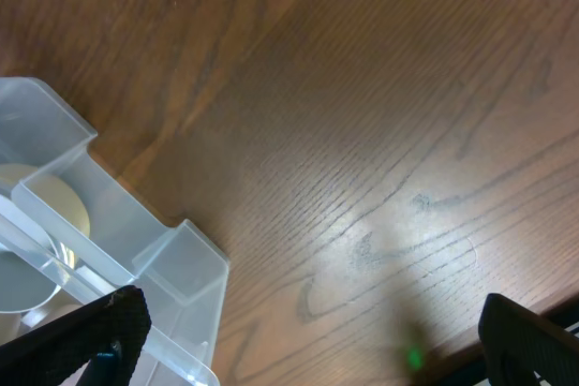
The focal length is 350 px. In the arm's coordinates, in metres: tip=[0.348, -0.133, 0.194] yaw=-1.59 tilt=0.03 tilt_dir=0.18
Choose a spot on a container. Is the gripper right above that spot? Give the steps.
Container: pixel (29, 132)
Going straight down, the gripper lands at: (312, 135)
Gap right in the image ≈ -0.235 m
Gap up in the image ≈ 0.002 m
Image right, in the arm's axes = (cos(yaw), sin(yaw)) = (cos(-1.59), sin(-1.59)) = (-0.019, -1.000)
Image up, in the arm's axes = (-sin(yaw), cos(yaw)) = (1.000, -0.019)
Move = gap right × image right + gap up × image up = -0.235 × (-0.019, -1.000) + 0.002 × (1.000, -0.019) = (0.006, 0.235) m
New position = tip + move = (0.348, -0.133) + (0.006, 0.235) = (0.354, 0.102) m
Length of the move = √(0.006² + 0.235²) = 0.235 m
Lined up (within 0.02 m)? 0.235 ≥ 0.02, so no
